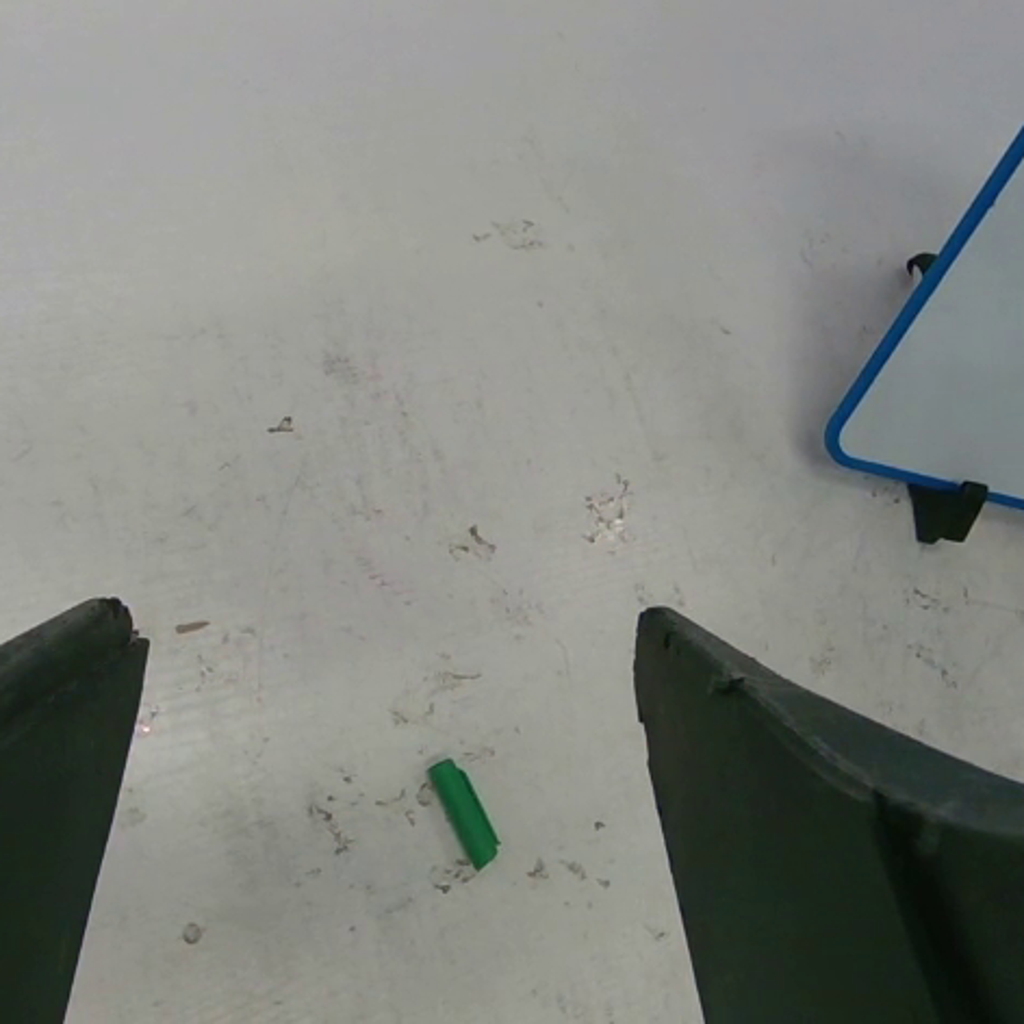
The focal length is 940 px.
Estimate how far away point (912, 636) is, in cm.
46.4
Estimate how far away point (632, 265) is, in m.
0.475
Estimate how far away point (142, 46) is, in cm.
42.6
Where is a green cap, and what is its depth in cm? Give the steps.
Pixel: (465, 812)
Opposite edges: (439, 760), (489, 861)
Span in pixels = sqrt((489 - 439)**2 + (861 - 760)**2) = 113 px
True span ~ 4.3 cm
Distance from the camera = focal length * true span / span in pixels = 940 * 4.3 / 113 = 35.8 cm
